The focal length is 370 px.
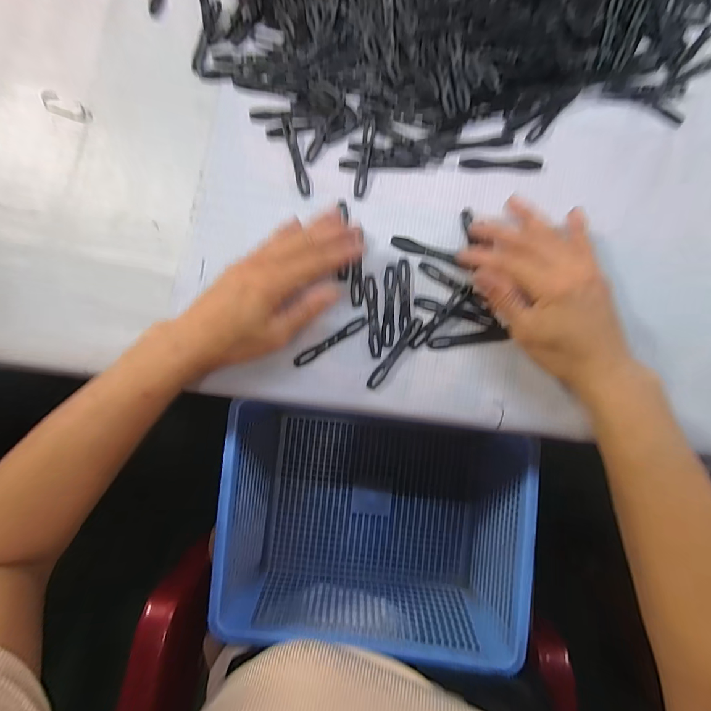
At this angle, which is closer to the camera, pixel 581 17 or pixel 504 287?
pixel 504 287

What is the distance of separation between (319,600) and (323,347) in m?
0.29

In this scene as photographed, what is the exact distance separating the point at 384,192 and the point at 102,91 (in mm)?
271

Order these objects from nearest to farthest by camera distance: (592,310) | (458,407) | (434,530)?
(592,310) → (458,407) → (434,530)

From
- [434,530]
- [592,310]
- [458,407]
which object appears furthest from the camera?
[434,530]

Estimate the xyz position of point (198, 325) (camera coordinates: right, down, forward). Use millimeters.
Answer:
(-109, -21, 254)

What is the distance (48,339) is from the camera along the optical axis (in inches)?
12.57

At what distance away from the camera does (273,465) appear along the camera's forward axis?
0.46 metres

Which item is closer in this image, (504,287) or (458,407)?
(504,287)

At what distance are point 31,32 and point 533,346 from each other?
50.9cm

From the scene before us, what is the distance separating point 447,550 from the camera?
17.58 inches

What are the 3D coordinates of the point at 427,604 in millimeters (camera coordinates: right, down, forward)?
(79, 275, 406)

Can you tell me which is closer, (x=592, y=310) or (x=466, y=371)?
(x=592, y=310)

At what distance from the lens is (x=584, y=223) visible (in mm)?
288

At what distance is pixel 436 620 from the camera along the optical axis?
38.5 cm

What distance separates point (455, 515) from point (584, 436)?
0.704ft

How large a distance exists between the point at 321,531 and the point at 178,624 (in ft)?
0.62

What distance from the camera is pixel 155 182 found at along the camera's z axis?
1.050 feet

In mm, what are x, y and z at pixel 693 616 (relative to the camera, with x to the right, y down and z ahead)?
(209, 161, 227)

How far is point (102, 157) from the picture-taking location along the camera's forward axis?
323mm

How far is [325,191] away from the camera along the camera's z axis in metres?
0.32

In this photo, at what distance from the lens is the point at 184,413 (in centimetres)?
51.5

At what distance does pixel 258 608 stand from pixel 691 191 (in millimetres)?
559
